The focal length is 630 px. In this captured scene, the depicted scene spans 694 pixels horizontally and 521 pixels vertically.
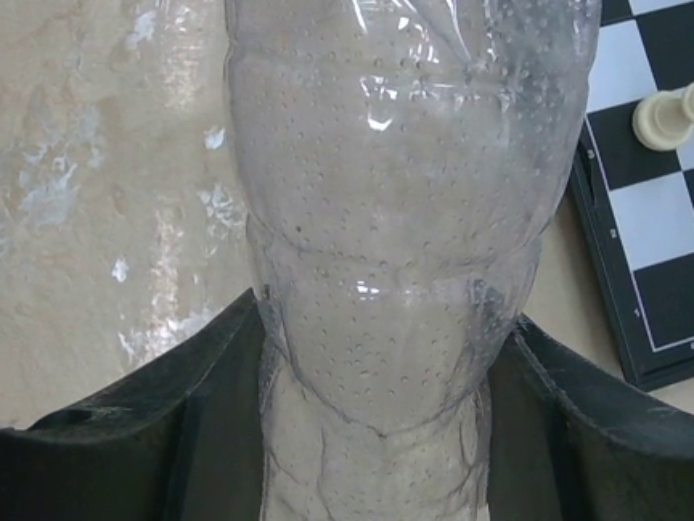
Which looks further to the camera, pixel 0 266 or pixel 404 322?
pixel 0 266

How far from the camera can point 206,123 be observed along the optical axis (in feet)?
0.917

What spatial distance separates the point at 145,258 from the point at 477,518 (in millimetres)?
200

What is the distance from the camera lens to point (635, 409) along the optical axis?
0.076 meters

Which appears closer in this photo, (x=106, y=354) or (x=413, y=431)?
(x=413, y=431)

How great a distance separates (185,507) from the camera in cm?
7.7

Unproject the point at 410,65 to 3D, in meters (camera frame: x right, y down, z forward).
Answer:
(0.008, -0.024, 0.076)

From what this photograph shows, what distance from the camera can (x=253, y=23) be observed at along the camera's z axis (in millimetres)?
84

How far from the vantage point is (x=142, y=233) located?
278mm

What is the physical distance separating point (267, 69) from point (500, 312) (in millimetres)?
49

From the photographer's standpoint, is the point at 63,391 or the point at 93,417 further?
the point at 63,391

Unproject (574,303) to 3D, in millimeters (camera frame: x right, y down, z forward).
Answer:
(103, 19, 284)

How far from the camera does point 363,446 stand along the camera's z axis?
0.098 metres

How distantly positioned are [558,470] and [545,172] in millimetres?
39

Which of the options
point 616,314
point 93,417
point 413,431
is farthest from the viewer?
point 616,314

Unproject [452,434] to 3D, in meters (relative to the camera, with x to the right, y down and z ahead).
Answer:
(0.017, 0.027, 0.101)

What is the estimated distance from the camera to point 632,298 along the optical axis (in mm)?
265

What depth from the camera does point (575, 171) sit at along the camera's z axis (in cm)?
26.3

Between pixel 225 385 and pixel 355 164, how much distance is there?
3.9cm

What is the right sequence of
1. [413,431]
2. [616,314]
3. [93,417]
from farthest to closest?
[616,314]
[413,431]
[93,417]

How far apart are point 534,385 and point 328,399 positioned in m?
0.030

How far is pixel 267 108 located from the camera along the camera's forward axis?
0.279ft

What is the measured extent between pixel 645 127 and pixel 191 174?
0.196 m
